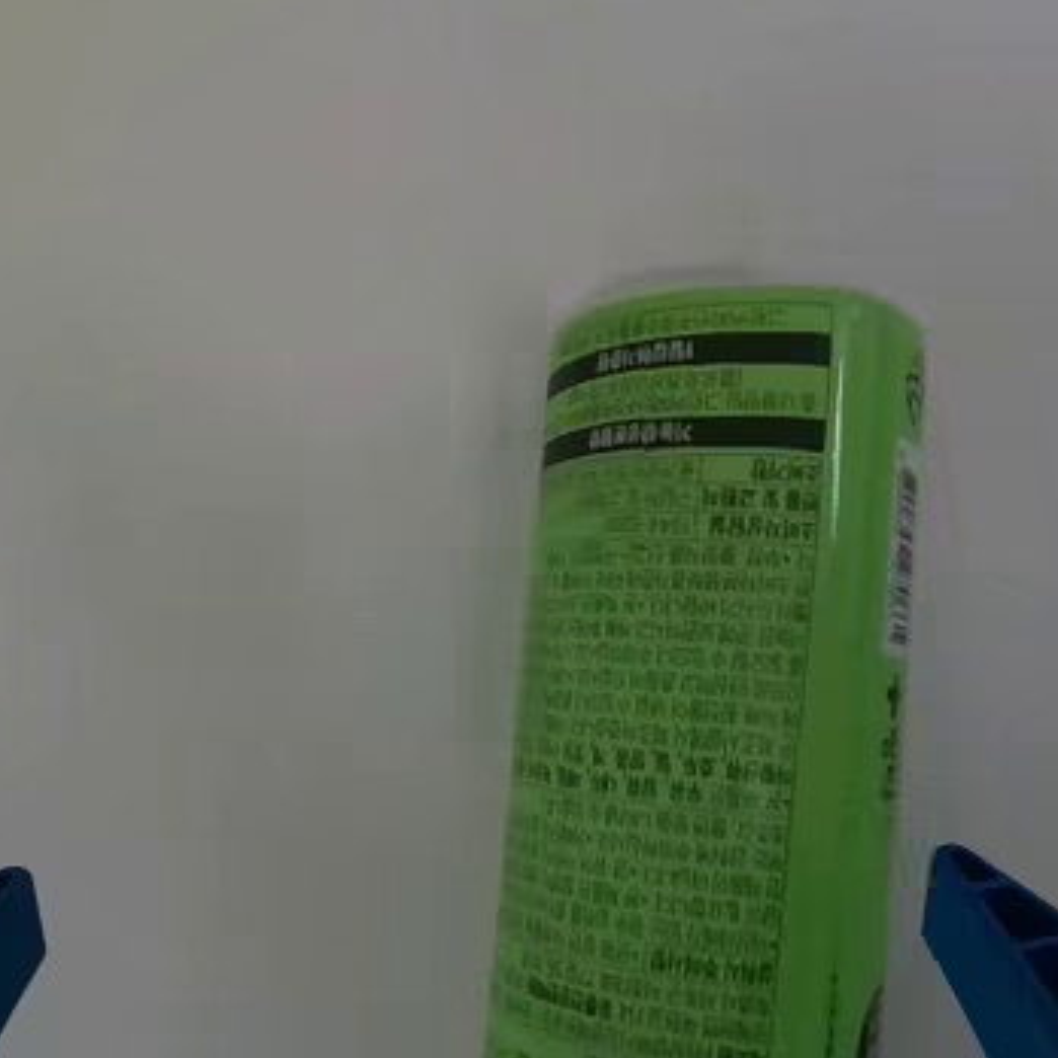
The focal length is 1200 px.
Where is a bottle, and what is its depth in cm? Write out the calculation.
Position in the image: (682, 1050)
Endpoints: (503, 890), (885, 919)
Apparent size = sqrt((885 - 503)**2 + (919 - 890)**2) = 383 px
Real size ~ 5.8 cm
Distance from the camera = focal length * real size / apparent size = 1200 * 5.8 / 383 = 18.2 cm
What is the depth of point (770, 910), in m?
0.169
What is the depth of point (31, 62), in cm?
25.4
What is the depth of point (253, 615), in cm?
23.5
